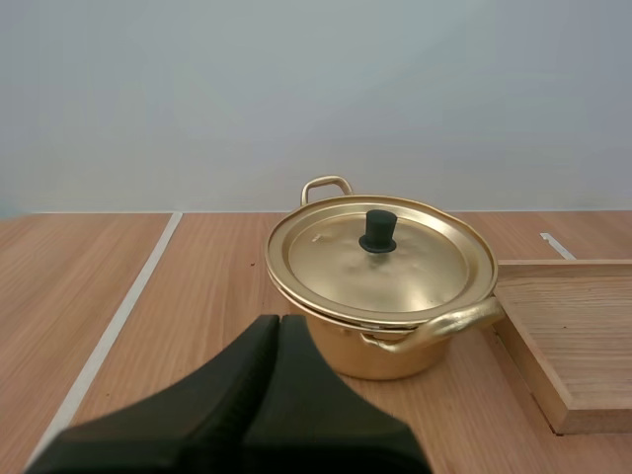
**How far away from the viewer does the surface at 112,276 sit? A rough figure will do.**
The surface at 112,276 sits about 37 centimeters away.

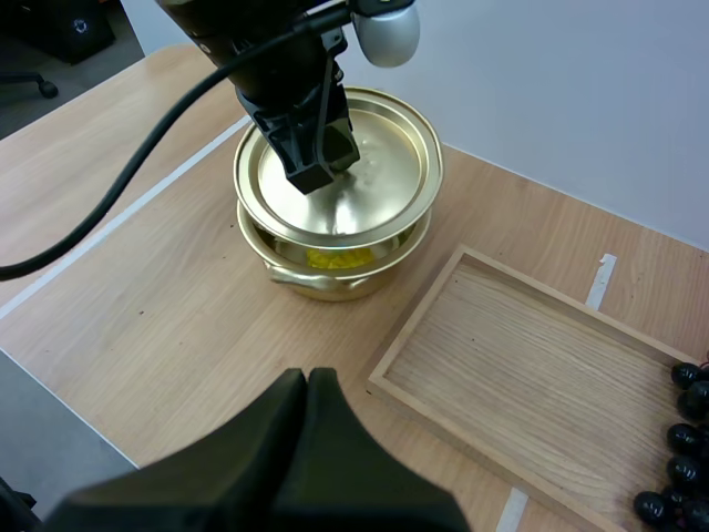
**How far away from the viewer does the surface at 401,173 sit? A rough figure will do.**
The surface at 401,173 sits about 34 centimeters away.

